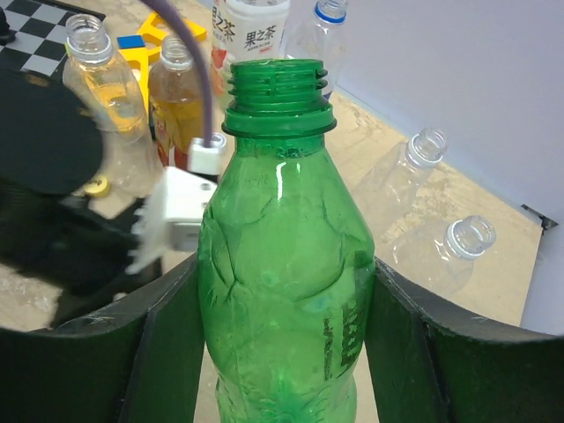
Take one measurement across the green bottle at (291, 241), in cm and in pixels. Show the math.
Physical size ≈ 5.6 cm
Edges: (199, 241), (373, 241)
Apparent size = 373 − 199 = 174 px
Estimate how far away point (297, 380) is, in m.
0.106
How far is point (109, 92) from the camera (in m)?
0.296
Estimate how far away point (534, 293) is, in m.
0.508
